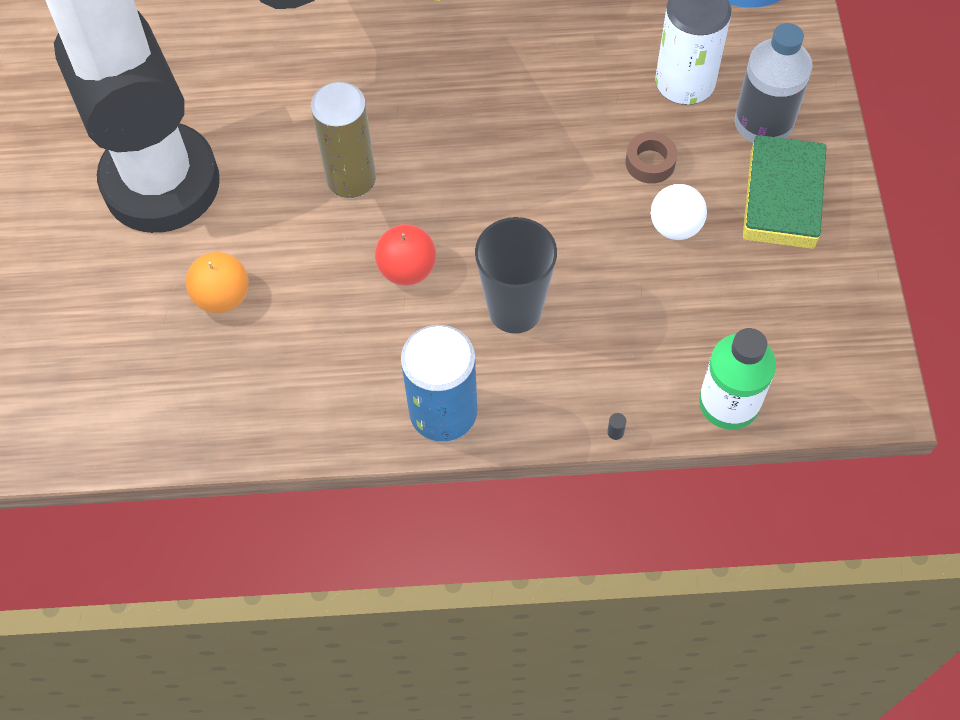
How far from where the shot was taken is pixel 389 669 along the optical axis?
121.4 cm

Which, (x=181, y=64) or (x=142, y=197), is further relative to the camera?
(x=181, y=64)

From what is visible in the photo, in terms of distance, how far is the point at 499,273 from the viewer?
4.344 feet

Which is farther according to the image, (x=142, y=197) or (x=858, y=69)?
(x=858, y=69)

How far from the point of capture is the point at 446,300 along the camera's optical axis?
135.1cm

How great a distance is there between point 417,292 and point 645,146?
0.295 m

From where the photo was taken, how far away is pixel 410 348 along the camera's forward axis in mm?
1190

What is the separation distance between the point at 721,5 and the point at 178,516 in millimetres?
1084

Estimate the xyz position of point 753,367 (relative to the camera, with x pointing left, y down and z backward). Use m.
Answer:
(-0.244, 0.007, -1.193)

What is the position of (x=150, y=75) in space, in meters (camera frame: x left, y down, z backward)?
(0.299, -0.258, -1.213)

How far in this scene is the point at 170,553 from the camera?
1931 mm

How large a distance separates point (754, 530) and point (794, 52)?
826mm

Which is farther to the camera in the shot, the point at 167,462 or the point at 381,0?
the point at 381,0

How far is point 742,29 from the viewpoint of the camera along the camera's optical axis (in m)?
1.502

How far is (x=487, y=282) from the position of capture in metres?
1.245

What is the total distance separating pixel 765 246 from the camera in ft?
4.507

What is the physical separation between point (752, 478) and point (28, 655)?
116.2 centimetres
